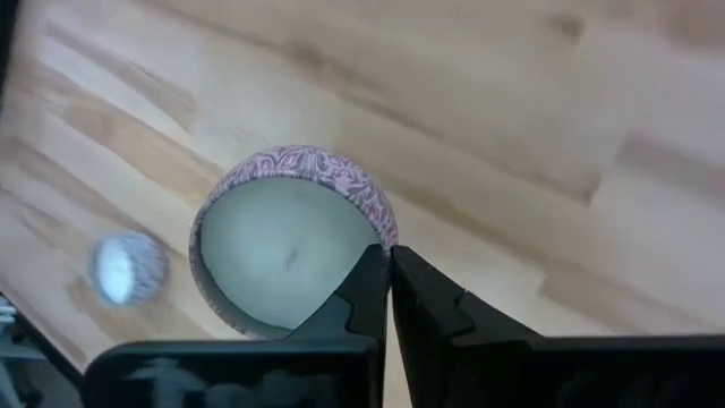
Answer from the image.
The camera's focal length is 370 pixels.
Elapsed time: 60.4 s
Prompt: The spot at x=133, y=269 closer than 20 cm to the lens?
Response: No.

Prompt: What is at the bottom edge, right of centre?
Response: A black gripper finger

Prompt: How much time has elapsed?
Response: The elapsed time is 60.4 s.

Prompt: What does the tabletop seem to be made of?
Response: It seems to be made of light wood planks.

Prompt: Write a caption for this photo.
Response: A black gripper reaches over a round patterned container, with a smaller one nearby.

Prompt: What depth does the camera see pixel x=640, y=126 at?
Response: 19.3 cm.

